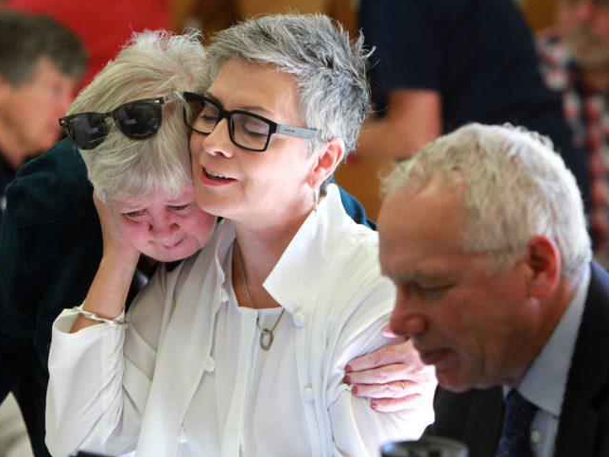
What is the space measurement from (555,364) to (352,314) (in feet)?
3.15

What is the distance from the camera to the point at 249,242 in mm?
4235

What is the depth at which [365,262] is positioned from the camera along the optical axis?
13.3ft

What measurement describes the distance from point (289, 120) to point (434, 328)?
3.23 ft

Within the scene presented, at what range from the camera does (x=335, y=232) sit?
13.8ft

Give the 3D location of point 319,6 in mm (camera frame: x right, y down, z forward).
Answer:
(55, -839, 8052)

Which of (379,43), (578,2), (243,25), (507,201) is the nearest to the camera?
(507,201)

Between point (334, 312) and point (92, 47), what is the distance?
15.9 ft

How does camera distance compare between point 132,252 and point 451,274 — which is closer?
point 451,274

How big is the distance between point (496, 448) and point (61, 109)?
494 centimetres

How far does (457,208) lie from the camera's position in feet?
9.64

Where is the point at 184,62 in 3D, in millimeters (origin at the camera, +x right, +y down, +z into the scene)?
(-241, -334, 4309)

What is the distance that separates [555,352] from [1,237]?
6.61 feet

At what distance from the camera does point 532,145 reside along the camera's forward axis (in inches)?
120

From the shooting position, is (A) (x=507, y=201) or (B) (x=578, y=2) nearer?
(A) (x=507, y=201)

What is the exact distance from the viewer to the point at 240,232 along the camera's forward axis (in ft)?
13.8

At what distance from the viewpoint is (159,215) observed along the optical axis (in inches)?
165

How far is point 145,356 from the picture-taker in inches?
172

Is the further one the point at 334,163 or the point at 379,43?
the point at 379,43

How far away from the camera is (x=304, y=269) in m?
4.11

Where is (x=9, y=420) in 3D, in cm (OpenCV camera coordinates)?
(-86, 56, 624)

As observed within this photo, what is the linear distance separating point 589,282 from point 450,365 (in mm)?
235

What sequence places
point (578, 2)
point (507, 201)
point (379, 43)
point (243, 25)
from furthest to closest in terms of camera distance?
point (578, 2) > point (379, 43) > point (243, 25) > point (507, 201)
